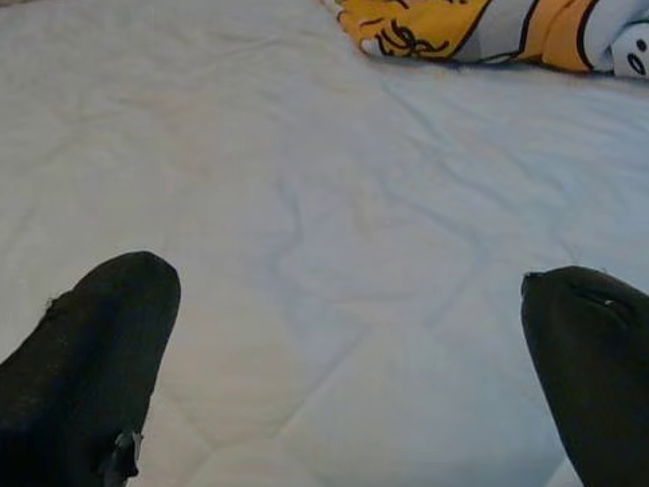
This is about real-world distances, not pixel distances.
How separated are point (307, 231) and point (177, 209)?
119mm

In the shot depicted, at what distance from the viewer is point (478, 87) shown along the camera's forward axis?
1.701ft

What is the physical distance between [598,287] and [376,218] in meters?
0.320

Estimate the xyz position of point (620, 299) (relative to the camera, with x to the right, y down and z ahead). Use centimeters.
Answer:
(4.2, 0.8, 7.8)

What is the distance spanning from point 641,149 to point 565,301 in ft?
1.268

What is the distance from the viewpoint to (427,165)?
44.0 centimetres

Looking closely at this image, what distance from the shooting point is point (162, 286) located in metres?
0.094

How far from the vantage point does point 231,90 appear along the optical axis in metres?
0.606

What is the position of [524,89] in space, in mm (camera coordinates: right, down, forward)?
(182, -140, 503)

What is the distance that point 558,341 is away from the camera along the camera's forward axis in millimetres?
90

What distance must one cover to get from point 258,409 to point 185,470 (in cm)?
4.9

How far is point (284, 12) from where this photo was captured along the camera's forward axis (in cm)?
77.6

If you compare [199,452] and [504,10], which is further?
[504,10]

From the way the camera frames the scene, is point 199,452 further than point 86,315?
Yes

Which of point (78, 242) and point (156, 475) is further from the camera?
point (78, 242)

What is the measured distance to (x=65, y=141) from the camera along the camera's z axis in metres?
0.576

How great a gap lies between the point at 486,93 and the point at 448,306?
0.852 feet

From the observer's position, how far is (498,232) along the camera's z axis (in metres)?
0.371

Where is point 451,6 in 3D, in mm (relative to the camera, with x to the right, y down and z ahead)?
(125, -235, 546)

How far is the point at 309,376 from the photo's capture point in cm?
31.3

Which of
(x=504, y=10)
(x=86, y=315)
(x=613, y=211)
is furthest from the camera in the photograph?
(x=504, y=10)

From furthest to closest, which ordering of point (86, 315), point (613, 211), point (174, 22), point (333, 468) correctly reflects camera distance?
point (174, 22) → point (613, 211) → point (333, 468) → point (86, 315)

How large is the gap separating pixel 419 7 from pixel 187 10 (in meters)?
0.453
